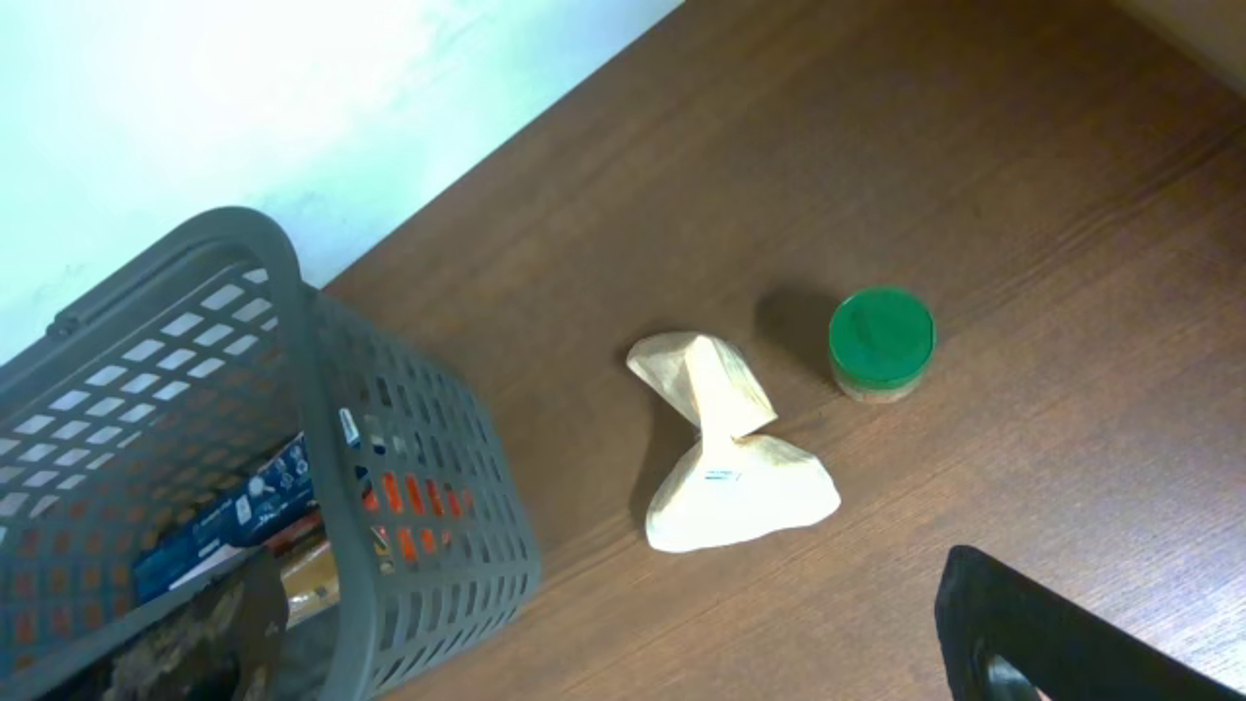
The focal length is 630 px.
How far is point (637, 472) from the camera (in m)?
0.53
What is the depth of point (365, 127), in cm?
56.9
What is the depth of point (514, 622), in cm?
53.4
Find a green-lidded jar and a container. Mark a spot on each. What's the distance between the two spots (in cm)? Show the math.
Green-lidded jar: at (884, 333), depth: about 41.2 cm
Container: at (201, 361), depth: about 45.2 cm
Difference across the image: about 47.5 cm
Depth difference = 45.2 - 41.2 = 4.0 cm
Distance = sqrt(difference across the image^2 + depth difference^2) = sqrt(47.5^2 + 4.0^2) = 47.7 cm
